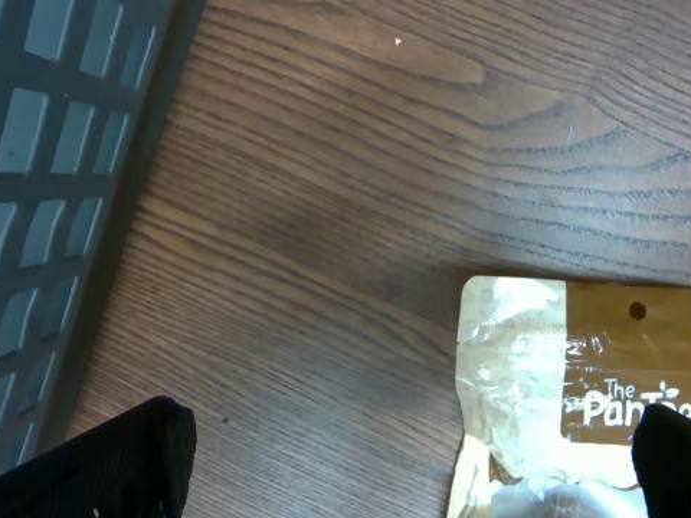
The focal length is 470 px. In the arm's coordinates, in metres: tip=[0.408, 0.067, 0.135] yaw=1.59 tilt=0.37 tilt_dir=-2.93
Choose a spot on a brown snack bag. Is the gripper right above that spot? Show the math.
Brown snack bag: at (580, 351)
Where the gripper would land: (425, 301)
Gap right in the picture ≈ 0.065 m
Gap up in the picture ≈ -0.011 m
Picture right, in the arm's axes = (cos(yaw), sin(yaw)) = (cos(1.59), sin(1.59)) = (-0.019, 1.000)
Picture up, in the arm's axes = (-sin(yaw), cos(yaw)) = (-1.000, -0.019)
Move = gap right × picture right + gap up × picture up = 0.065 × (-0.019, 1.000) + (-0.011) × (-1.000, -0.019) = (0.010, 0.065) m
Goal = tip + move = (0.408, 0.067) + (0.010, 0.065) = (0.418, 0.132) m
Distance to move = √(0.010² + 0.065²) = 0.066 m
Lined up (within 0.02 m)? 0.066 ≥ 0.02, so no
